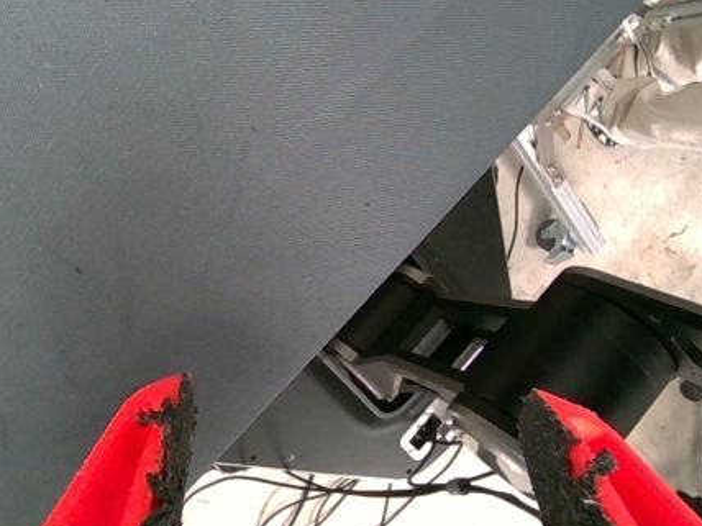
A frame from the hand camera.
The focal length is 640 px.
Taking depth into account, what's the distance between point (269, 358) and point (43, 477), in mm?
86 millimetres

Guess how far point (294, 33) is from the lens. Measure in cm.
21.7 centimetres

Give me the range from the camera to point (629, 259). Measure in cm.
171.5 centimetres

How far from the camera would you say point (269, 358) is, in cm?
23.5 centimetres

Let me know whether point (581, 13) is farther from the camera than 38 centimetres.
Nope

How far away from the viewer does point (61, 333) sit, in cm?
19.9 centimetres

